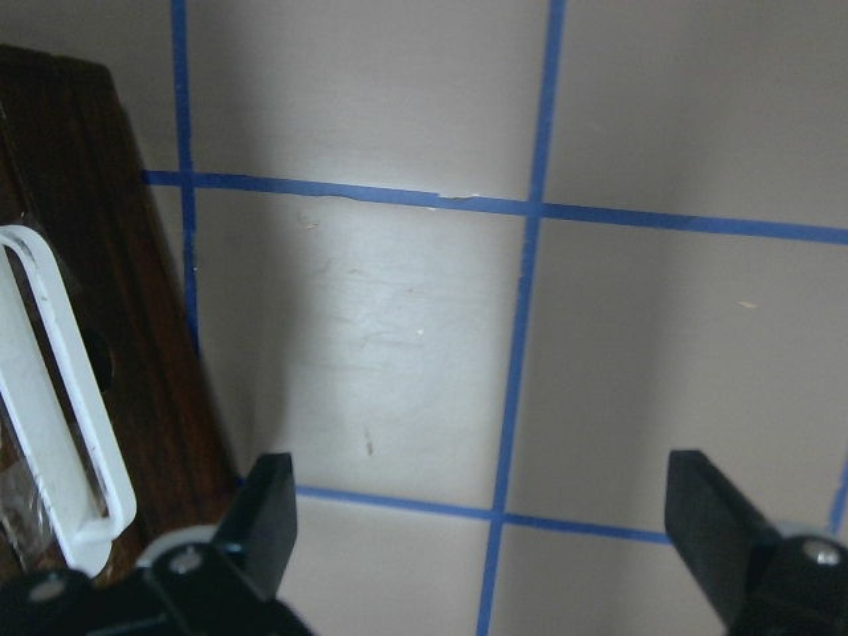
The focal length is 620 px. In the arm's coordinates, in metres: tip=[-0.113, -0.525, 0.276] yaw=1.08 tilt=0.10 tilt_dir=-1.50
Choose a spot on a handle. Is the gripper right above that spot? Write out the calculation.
Handle: pixel (86, 533)
Going straight down, the gripper lands at: (493, 271)
Error right in the picture ≈ -0.201 m
Error up in the picture ≈ -0.103 m
Picture right, in the arm's axes = (cos(yaw), sin(yaw)) = (cos(1.08), sin(1.08)) = (0.471, 0.882)
Picture up, in the arm's axes = (-sin(yaw), cos(yaw)) = (-0.882, 0.471)
Move = error right × picture right + error up × picture up = -0.201 × (0.471, 0.882) + (-0.103) × (-0.882, 0.471) = (-0.004, -0.226) m
Goal = tip + move = (-0.113, -0.525) + (-0.004, -0.226) = (-0.117, -0.751) m
Length of the move = √((-0.004)² + (-0.226)²) = 0.226 m
Lined up (within 0.02 m)? 0.226 ≥ 0.02, so no
